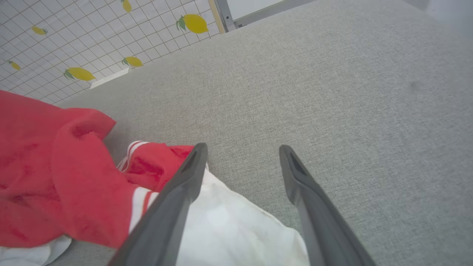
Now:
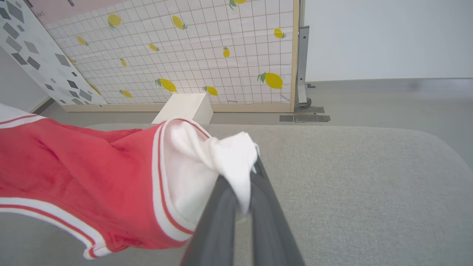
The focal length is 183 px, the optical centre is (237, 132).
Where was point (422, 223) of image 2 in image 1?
[373, 54]
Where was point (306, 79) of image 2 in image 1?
[233, 17]
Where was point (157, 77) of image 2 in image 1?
[64, 68]
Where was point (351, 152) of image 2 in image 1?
[277, 27]
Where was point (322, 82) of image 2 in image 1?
[250, 15]
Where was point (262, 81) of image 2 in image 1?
[184, 29]
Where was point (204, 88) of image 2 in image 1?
[123, 61]
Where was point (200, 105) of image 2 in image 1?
hidden
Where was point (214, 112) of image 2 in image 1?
hidden
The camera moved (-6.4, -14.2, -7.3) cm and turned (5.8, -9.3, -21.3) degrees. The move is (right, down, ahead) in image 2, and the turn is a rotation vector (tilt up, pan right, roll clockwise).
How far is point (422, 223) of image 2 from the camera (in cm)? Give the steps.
Same point in image 1: (373, 54)
Lens distortion: too large to triangulate
Depth ≈ 26.5 cm
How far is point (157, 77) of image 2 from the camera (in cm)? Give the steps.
Same point in image 1: (64, 68)
Lens distortion: too large to triangulate
Depth ≈ 101.5 cm
